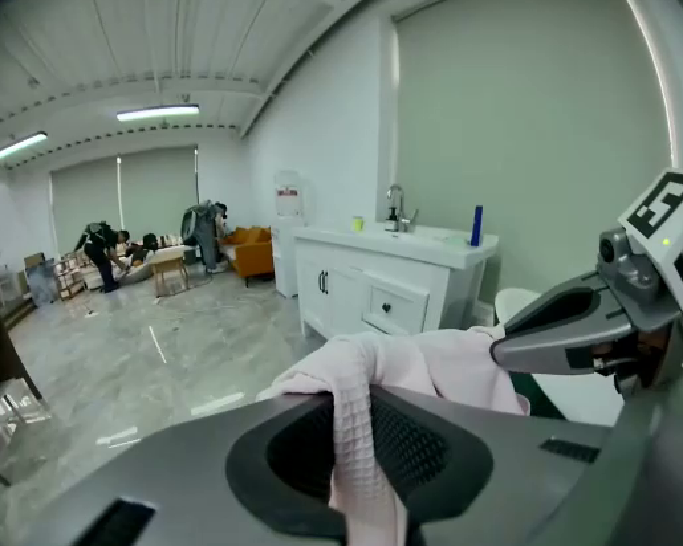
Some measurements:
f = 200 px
Camera-to-spot at pixel (299, 131) range? Roughly is fine.
Answer: About 7 feet
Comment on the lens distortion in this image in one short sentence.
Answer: The view is strongly curved, as from a wide-angle or fisheye lens.
nearer the camera? the cloth at (362, 455) or the spot at pixel (257, 233)
Answer: The cloth at (362, 455)
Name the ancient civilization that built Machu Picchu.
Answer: Machu Picchu was built by the Inca civilization.
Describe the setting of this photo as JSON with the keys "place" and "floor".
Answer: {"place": "large indoor room with white walls", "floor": "shiny grey tiles"}
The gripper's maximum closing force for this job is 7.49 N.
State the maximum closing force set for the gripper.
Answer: 7.49 N
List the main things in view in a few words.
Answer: Pink cloth, grippers, sink cabinet, faucet, water dispenser, orange armchair, people, blinds
